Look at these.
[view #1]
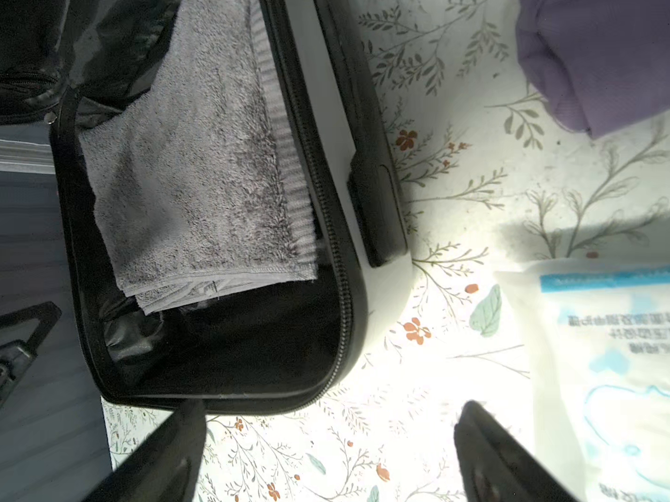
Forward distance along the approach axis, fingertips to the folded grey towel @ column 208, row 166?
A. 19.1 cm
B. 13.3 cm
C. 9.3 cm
A. 19.1 cm
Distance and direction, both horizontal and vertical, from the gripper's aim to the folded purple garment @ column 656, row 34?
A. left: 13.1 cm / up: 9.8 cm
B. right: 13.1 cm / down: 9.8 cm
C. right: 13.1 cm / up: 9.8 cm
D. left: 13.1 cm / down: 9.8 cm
C. right: 13.1 cm / up: 9.8 cm
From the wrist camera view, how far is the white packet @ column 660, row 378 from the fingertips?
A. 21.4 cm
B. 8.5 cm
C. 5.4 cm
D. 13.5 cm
D. 13.5 cm
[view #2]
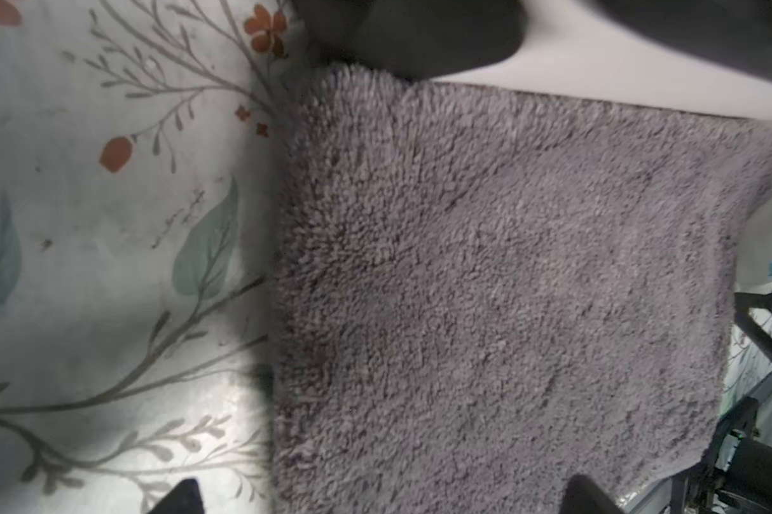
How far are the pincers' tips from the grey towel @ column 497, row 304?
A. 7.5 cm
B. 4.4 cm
A. 7.5 cm
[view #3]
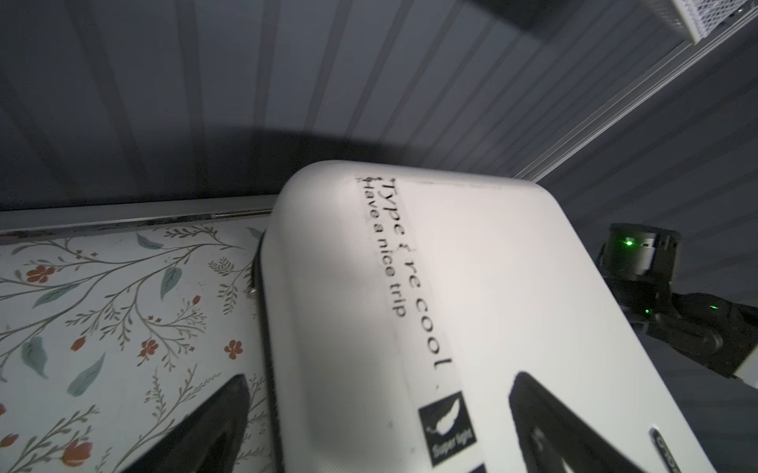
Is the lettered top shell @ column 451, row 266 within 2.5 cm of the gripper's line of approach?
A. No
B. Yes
A. No
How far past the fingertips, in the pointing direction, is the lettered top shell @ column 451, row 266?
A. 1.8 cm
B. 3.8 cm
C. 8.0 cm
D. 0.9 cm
C. 8.0 cm
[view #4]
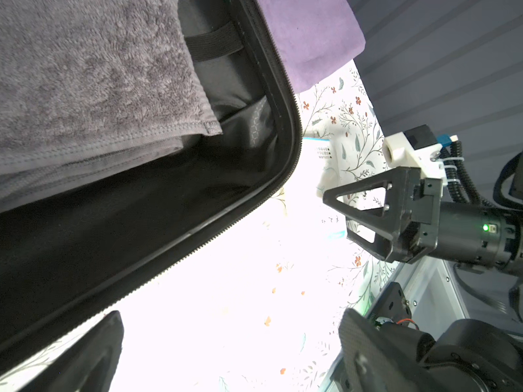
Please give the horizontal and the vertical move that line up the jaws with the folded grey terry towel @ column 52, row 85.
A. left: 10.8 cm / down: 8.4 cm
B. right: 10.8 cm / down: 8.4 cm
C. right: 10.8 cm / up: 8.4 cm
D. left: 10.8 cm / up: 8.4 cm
D. left: 10.8 cm / up: 8.4 cm
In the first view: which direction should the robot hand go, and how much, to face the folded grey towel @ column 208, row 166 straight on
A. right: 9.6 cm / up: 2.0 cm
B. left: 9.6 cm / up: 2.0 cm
B. left: 9.6 cm / up: 2.0 cm
